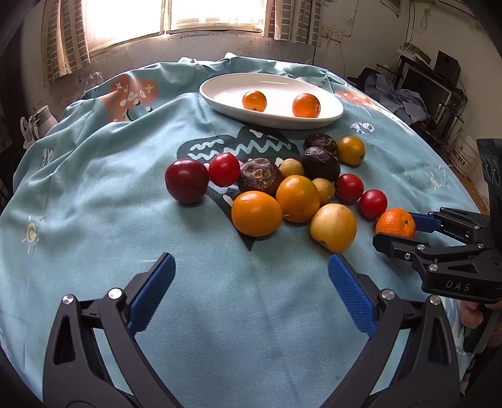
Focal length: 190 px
The smooth orange fruit @ (257, 214) has a width of 38 mm.
In camera coordinates, the white oval plate has a depth of 327 mm.
Checking the light blue patterned cloth against the smooth orange fruit @ (257, 214), the one with less depth is the light blue patterned cloth.
